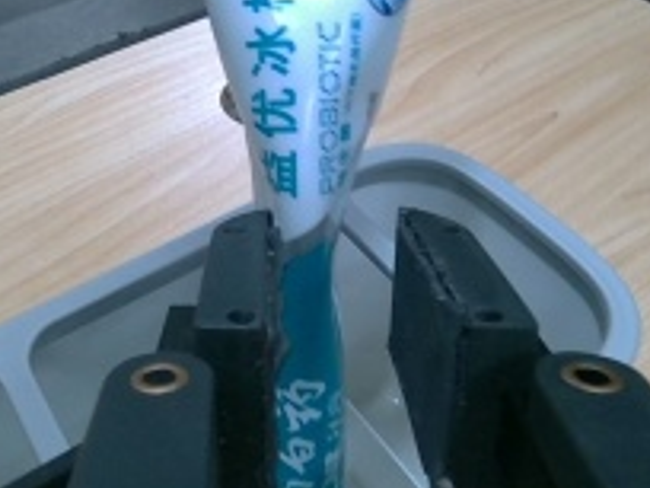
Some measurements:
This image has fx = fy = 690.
(1) When you look at this picture and think about how far things are from the camera, which would you say is nearer, point (565, 218) or point (250, 460)?
Solution: point (250, 460)
(2) please estimate depth for point (406, 129)
Solution: Its depth is about 0.350 meters.
(3) For point (457, 43) and point (202, 448), whose distance to the camera is larger?
Solution: Point (457, 43) lies farther out.
(4) What's the z-distance of point (14, 441) from the camera?
Solution: The depth is 0.131 meters.
(5) Estimate depth: point (501, 413).
Solution: Around 0.080 meters.
